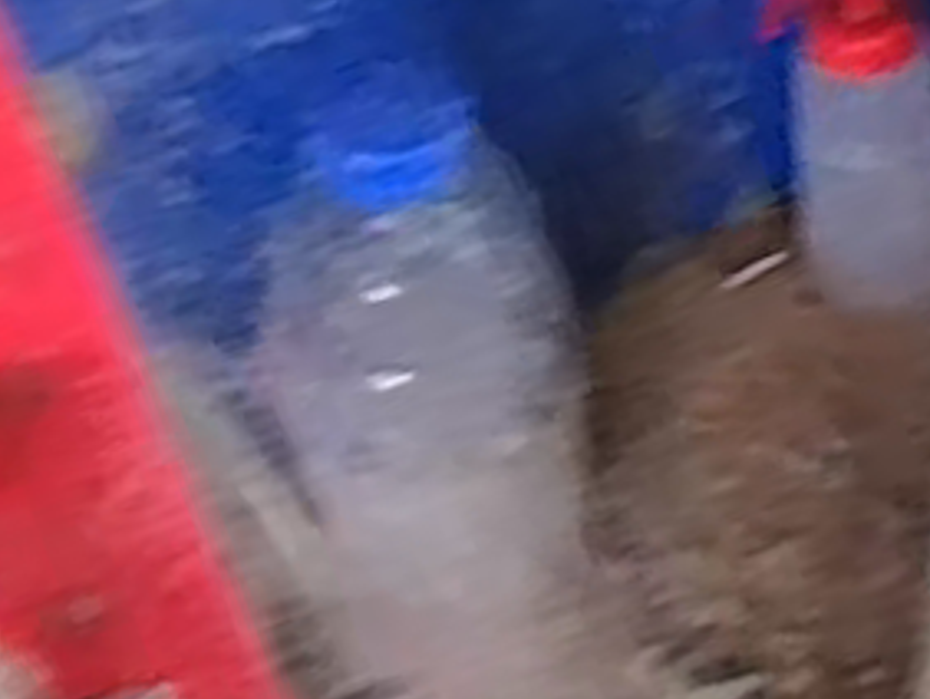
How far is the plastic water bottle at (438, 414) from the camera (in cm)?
58.2
